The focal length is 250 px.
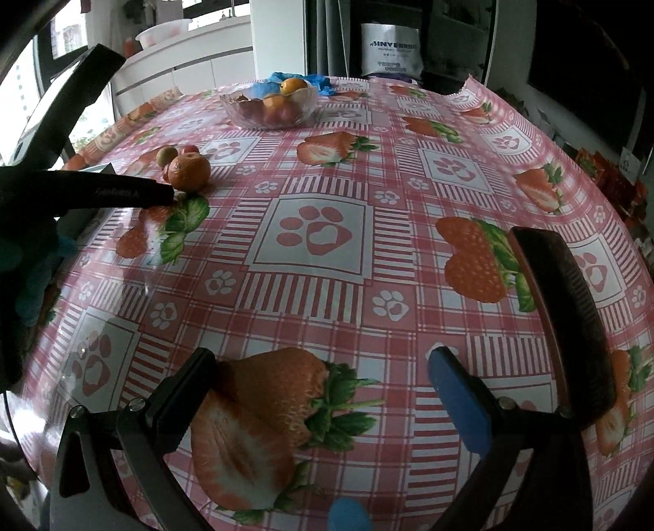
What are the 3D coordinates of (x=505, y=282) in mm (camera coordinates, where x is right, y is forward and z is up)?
(125, 137, -2)

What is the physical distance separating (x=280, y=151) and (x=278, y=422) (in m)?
0.238

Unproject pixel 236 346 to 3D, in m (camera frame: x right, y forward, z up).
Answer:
(-0.042, 0.118, -0.034)

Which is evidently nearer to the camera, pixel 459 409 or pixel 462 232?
pixel 459 409

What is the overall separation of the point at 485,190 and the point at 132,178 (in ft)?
0.974

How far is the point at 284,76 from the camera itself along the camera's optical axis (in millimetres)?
407

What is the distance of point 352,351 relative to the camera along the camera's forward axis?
0.381 feet

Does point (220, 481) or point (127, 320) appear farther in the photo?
point (127, 320)

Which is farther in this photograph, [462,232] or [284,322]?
[462,232]

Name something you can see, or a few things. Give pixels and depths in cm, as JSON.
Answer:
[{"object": "orange", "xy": [188, 172], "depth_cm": 17.4}]

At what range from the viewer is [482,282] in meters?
0.137

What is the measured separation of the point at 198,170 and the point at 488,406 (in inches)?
9.42

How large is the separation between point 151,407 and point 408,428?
0.103m

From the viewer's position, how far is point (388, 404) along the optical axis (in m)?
0.101

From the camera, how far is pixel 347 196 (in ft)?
0.598

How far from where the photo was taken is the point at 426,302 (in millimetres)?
130

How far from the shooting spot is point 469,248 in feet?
0.504

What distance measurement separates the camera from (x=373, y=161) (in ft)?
0.711
